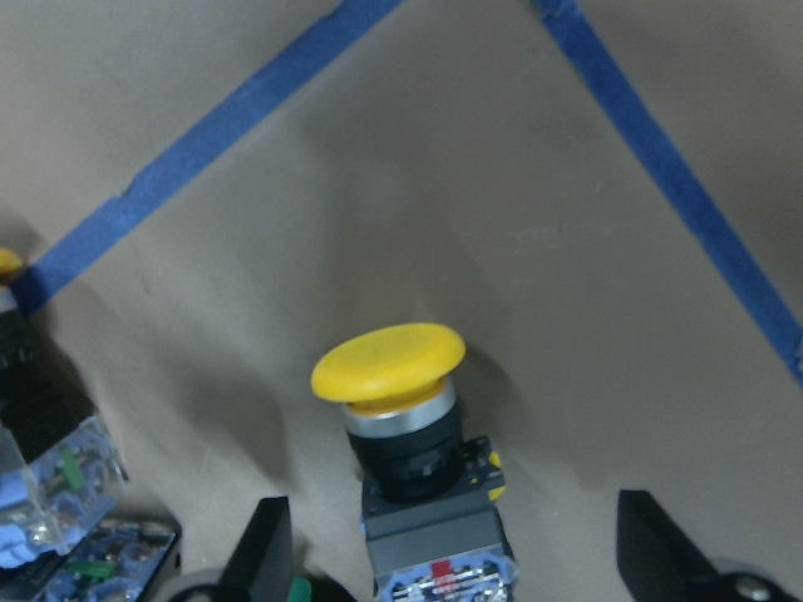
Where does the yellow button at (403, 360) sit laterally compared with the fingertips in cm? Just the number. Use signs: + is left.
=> +1.3
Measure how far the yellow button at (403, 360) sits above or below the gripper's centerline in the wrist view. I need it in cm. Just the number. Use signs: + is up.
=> +4.6
